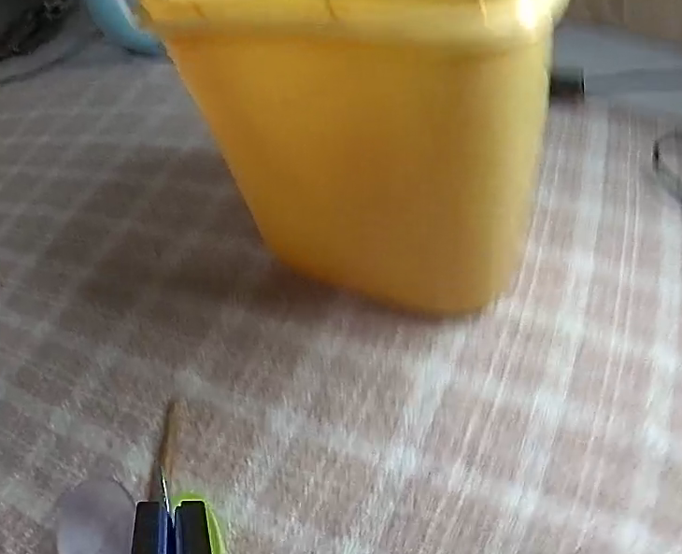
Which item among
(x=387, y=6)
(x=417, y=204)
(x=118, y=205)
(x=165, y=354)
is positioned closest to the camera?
(x=387, y=6)

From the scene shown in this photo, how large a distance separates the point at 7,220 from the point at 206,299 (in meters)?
0.181

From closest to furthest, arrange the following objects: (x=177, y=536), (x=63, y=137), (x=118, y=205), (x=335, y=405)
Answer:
(x=177, y=536), (x=335, y=405), (x=118, y=205), (x=63, y=137)

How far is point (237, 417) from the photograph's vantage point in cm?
22.2

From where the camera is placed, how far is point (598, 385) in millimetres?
213

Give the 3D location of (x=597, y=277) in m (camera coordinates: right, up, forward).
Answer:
(0.120, 0.004, 0.248)

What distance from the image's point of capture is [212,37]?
0.540ft

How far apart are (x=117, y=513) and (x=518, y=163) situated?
0.196m

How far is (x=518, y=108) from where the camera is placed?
166 mm

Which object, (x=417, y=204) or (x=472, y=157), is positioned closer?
(x=472, y=157)

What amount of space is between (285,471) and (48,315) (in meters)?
0.160

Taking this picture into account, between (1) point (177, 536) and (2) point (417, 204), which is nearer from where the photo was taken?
(1) point (177, 536)

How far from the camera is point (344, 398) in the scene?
0.222 meters

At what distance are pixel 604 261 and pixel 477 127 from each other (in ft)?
0.419

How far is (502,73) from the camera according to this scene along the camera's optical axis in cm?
15.0

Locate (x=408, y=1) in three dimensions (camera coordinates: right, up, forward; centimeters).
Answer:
(2.1, 6.9, 13.4)

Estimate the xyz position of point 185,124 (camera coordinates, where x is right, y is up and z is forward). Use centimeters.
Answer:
(-10.0, 10.6, 37.5)

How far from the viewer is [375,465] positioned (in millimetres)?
202

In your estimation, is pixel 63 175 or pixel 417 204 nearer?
pixel 417 204

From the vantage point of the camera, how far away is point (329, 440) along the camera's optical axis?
0.211m

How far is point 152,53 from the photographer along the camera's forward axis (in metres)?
0.472

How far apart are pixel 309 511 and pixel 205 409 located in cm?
6.3

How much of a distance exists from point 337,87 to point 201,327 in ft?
0.449
